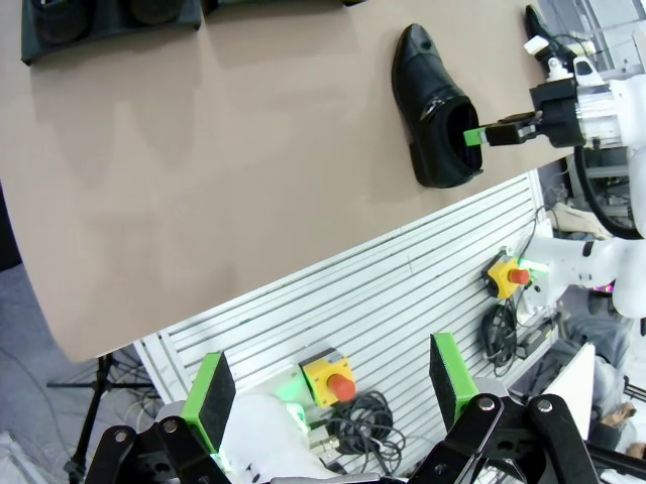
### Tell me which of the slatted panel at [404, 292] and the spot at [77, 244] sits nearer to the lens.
The spot at [77, 244] is closer.

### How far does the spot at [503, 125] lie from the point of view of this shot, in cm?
42.0 cm, roughly.

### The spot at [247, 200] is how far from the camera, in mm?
Roughly 441 mm.

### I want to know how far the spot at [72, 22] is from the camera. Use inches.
Its depth is about 9.3 in.

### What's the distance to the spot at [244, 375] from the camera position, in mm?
595 mm or so.

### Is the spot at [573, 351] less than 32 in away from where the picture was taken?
nope

